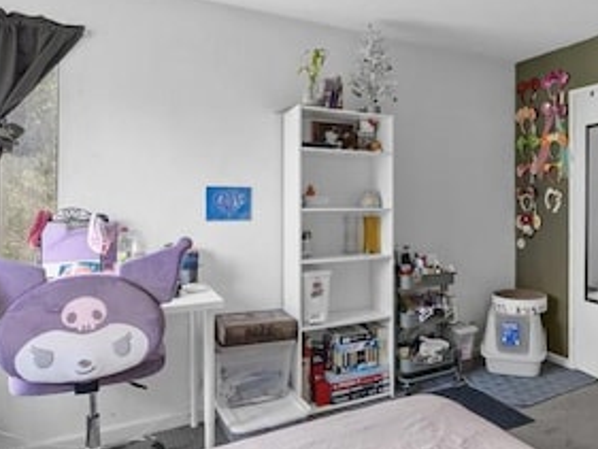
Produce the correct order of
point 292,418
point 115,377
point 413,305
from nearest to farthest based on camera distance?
1. point 115,377
2. point 292,418
3. point 413,305

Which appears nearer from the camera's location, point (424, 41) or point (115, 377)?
point (115, 377)

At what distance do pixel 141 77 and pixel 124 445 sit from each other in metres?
1.97

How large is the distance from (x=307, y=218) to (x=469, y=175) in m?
1.34

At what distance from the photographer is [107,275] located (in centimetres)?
231

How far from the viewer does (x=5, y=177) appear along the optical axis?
3.11 meters

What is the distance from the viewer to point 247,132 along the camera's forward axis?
3.37 metres

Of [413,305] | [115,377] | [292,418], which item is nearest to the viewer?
[115,377]

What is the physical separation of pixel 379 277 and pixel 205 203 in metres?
1.20

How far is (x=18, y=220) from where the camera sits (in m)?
3.12

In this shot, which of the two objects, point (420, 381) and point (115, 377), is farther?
point (420, 381)

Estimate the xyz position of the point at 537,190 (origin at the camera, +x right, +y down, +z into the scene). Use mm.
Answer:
(1907, -270, 3866)

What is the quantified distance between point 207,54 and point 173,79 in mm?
250

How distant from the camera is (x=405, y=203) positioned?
3799 mm

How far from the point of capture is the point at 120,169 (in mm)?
3156

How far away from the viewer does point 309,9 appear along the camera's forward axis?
128 inches

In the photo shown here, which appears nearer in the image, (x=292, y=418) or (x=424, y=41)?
(x=292, y=418)

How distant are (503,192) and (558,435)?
2000 millimetres

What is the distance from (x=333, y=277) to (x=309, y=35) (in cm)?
161

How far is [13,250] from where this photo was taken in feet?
10.3

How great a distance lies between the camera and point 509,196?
408 centimetres

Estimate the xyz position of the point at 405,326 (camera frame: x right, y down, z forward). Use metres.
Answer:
(0.75, 0.69, 3.53)

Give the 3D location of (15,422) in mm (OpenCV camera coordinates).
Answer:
(-1312, 969, 3102)
